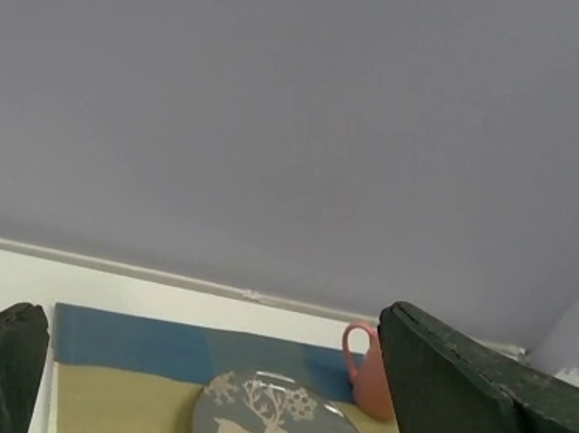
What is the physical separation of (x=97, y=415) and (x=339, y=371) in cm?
34.0

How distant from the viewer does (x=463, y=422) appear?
0.329ft

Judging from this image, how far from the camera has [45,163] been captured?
0.70m

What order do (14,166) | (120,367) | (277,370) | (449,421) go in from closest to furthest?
(449,421)
(120,367)
(14,166)
(277,370)

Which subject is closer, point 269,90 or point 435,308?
point 269,90

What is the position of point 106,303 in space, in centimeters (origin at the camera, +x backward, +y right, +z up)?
(-70.6, -21.9, -10.4)

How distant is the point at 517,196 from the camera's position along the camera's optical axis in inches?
35.16

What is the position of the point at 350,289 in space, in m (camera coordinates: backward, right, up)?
(-0.920, 0.089, -0.110)

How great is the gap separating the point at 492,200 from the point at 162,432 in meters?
0.56

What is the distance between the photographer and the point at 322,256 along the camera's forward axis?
0.87 m

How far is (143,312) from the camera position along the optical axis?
72.3cm

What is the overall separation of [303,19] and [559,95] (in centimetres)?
36.0

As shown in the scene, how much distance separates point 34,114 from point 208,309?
0.32m

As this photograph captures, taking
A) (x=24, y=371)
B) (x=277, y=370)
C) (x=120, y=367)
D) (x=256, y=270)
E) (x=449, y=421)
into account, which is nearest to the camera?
(x=449, y=421)

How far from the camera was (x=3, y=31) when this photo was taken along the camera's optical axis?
1.995 feet

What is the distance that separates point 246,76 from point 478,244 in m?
0.45

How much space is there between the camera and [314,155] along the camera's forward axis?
0.78 metres

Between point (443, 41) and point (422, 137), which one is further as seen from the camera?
point (422, 137)

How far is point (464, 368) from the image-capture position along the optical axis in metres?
0.10

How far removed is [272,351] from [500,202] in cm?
39.4

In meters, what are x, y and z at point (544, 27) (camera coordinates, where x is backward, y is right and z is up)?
(-0.750, 0.298, 0.222)

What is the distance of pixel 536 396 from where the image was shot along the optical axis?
0.288 feet

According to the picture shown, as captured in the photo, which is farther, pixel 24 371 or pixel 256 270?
pixel 256 270
